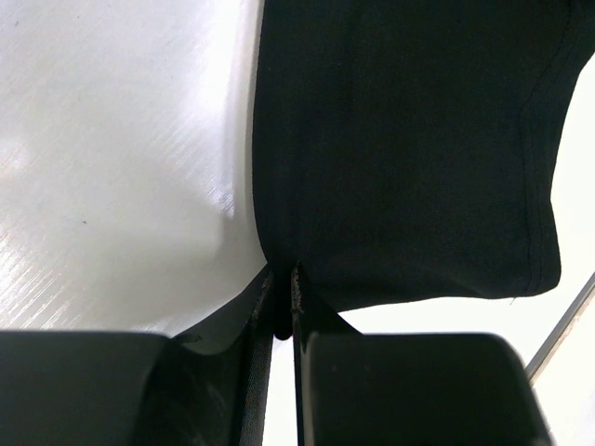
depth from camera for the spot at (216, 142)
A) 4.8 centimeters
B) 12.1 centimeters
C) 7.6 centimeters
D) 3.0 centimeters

B

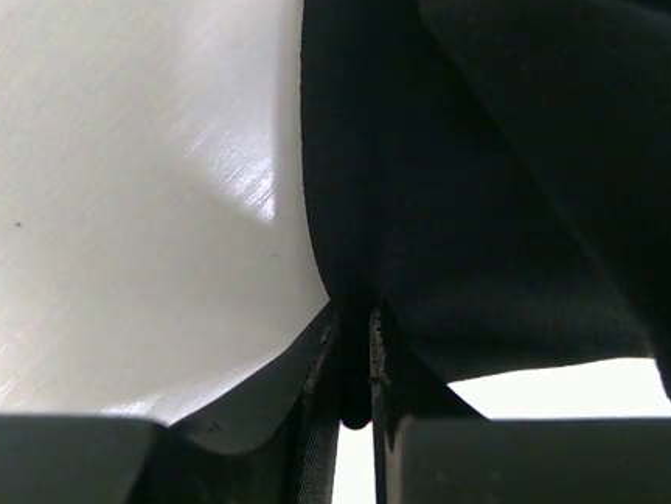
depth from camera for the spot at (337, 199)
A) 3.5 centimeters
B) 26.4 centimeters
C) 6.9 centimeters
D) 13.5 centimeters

D

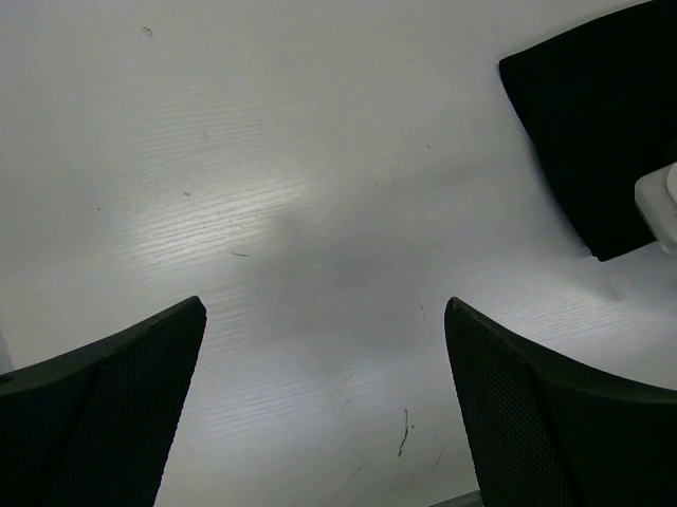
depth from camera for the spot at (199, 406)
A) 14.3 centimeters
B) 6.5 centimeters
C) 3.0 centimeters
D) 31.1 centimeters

D

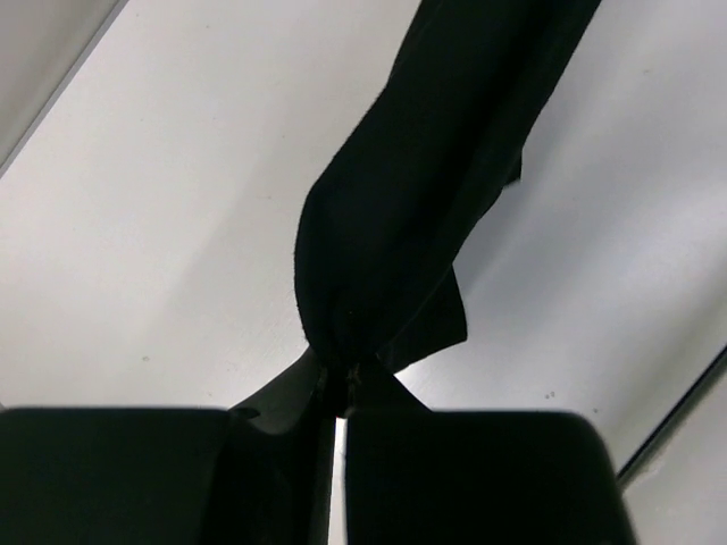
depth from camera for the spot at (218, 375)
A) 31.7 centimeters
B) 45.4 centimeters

B

